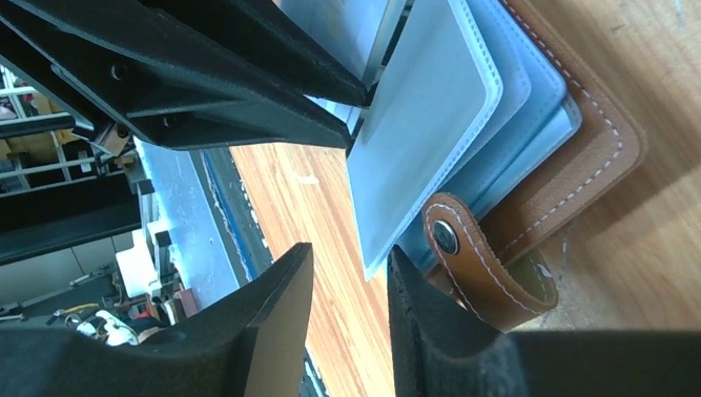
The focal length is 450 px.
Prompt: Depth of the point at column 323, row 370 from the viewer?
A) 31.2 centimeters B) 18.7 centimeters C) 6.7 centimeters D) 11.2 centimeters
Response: A)

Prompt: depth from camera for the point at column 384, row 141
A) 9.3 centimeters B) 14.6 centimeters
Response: B)

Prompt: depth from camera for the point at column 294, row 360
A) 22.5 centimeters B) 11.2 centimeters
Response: B)

